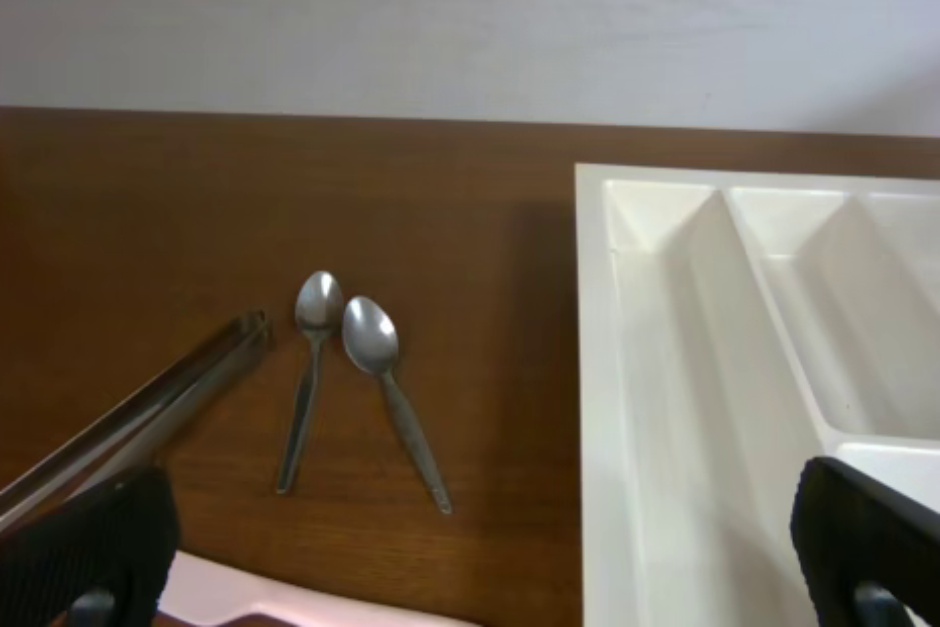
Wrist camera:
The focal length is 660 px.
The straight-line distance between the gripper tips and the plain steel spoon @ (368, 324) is 10.2 inches.
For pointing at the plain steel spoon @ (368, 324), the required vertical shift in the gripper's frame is down.
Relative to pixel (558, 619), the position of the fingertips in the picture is higher.
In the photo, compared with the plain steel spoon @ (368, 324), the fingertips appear lower.
